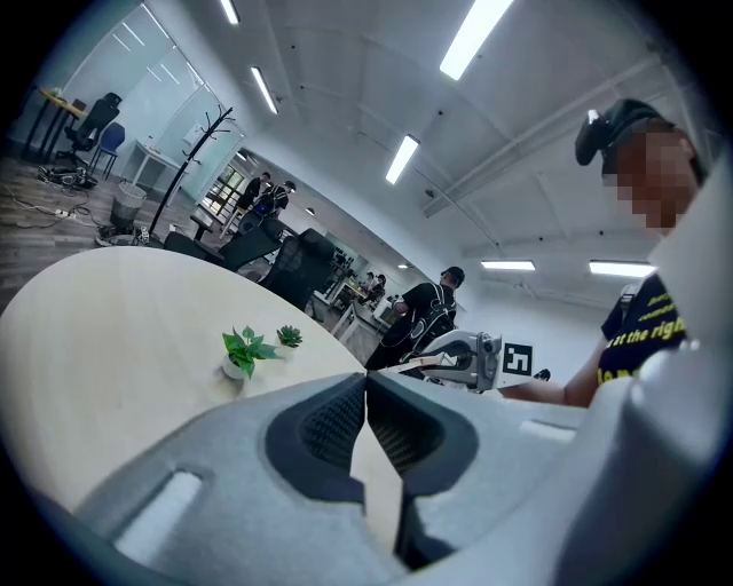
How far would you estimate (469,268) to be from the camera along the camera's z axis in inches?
175.49

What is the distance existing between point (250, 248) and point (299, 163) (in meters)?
3.611

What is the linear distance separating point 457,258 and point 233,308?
4.993m

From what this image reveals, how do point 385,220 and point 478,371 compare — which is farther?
point 385,220

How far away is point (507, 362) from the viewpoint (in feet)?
0.723

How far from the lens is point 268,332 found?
49.4cm

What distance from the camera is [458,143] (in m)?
2.001

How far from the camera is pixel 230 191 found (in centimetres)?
379.3

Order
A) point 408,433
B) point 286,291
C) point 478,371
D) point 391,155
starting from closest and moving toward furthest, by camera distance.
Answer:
1. point 408,433
2. point 478,371
3. point 286,291
4. point 391,155

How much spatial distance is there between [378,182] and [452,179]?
1803 mm

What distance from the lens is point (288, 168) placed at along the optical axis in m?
3.543

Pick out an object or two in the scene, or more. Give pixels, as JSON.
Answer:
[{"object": "table", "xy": [138, 343]}]

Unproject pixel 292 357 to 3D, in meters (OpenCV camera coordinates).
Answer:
(-0.216, 0.209, 0.469)

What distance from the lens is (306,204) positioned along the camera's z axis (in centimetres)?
433.2

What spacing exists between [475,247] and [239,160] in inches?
276.18

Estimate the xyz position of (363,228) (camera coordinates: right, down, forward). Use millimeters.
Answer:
(-51, -1467, 4156)

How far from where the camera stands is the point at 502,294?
3846mm

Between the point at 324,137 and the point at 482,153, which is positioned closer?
the point at 482,153
